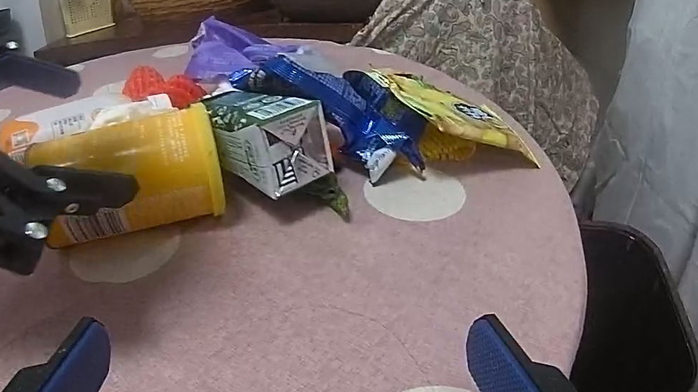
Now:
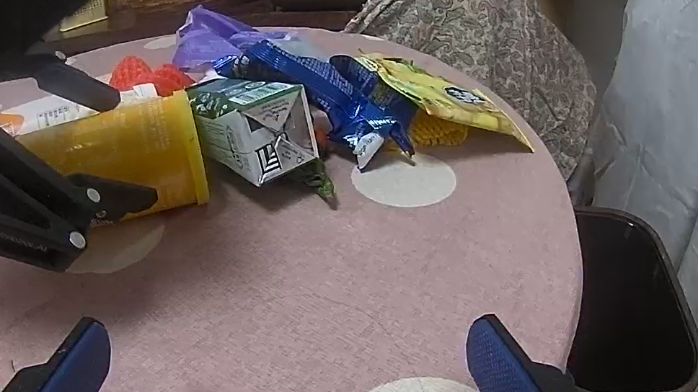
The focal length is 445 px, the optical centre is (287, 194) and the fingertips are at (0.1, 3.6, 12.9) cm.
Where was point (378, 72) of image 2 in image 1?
[390, 88]
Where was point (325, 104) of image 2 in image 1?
[339, 118]
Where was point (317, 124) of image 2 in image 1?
[332, 138]
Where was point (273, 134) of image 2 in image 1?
[290, 148]
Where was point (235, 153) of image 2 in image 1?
[253, 166]
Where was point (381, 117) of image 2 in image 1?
[393, 132]
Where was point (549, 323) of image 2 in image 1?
[555, 334]
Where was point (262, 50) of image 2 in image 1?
[279, 64]
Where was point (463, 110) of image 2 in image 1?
[473, 127]
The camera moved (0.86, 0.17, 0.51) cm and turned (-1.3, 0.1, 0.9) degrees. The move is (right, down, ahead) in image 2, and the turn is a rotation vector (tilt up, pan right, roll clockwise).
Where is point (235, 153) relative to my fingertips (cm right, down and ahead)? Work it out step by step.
Same point in image 1: (253, 166)
Lens distortion: small
Without the rotation = (253, 166) rotated by (1.3, -0.1, -0.9) degrees = (252, 156)
Parallax in x = 252 - 235 = 17 px
Pixels from centre = 252 - 287 = -35 px
Depth = (focal length · move right - pixels from centre · move ahead) / parallax = (445 · 0.86 - (-35) · 0.51) / 17 = (382.7 - (-17.85)) / 17 = 400.55 / 17 = 23.6 cm
Right of the camera = (x - centre x) · depth / focal length = (235 - 287) · 23.6 / 445 = -2.8 cm
Down from the camera = (y - centre y) · depth / focal length = (153 - 194) · 23.6 / 445 = -2.2 cm
From the fingertips = (right, down, depth) - fingertips = (-2.8, -2.2, 23.6) - (0.1, 3.6, 12.9) = (-2.9, -5.8, 10.7) cm
Would the fingertips close on that exact spot? no
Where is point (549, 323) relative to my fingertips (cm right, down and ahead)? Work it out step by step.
Same point in image 1: (555, 334)
Lens distortion: too large to triangulate
Depth by eye ≈ 17.3 cm
Right of the camera ≈ 12.1 cm
Down from the camera ≈ 6.0 cm
From the fingertips = (right, down, depth) - fingertips = (12.1, 6.0, 17.3) - (0.1, 3.6, 12.9) = (12.0, 2.4, 4.4) cm
Would the fingertips close on that exact spot? no
